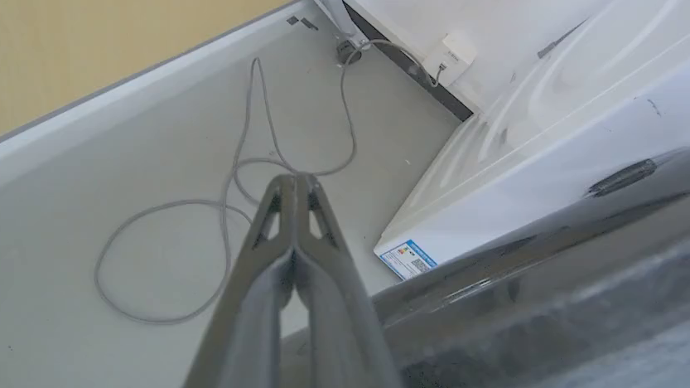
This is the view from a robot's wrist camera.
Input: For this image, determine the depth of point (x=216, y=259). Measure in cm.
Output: About 70.4 centimetres
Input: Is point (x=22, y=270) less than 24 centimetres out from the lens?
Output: Nope
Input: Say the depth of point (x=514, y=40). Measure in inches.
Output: About 36.9 inches
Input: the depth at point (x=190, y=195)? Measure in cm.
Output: About 73.2 centimetres
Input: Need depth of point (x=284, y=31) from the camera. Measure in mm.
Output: About 1029 millimetres
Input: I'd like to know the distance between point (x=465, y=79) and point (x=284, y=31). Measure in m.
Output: About 0.489 metres
